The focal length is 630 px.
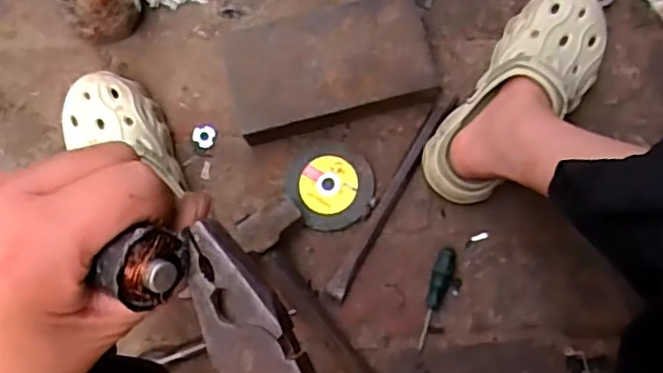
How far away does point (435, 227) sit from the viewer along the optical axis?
72.5cm

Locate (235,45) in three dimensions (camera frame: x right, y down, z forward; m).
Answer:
(-0.105, -0.153, 0.686)

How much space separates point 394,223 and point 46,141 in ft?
1.40

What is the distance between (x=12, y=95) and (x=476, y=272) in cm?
58.9

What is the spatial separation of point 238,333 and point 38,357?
6.8 centimetres

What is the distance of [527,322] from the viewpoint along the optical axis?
70.4 cm

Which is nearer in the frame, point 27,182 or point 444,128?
point 27,182

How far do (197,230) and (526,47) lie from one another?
1.748 feet

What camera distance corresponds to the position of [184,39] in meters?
0.77

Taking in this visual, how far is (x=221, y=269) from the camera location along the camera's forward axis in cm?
21.4

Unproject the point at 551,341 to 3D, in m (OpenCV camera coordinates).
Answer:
(0.246, 0.173, 0.706)

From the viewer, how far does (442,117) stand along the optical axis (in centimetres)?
71.7

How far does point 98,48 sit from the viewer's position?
76.2cm

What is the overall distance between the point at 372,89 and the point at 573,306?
33.5 cm

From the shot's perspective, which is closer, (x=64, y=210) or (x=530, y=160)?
(x=64, y=210)

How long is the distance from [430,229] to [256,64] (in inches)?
10.62

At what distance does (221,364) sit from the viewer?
0.708 feet

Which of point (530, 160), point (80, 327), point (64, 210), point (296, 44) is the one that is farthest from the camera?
point (296, 44)

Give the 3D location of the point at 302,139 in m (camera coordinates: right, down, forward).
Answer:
(-0.034, -0.055, 0.744)

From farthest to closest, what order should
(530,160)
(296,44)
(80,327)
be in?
(296,44) > (530,160) > (80,327)

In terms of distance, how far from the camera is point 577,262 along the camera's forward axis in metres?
0.72

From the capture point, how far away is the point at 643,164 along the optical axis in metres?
0.46

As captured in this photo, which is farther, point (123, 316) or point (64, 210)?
point (123, 316)
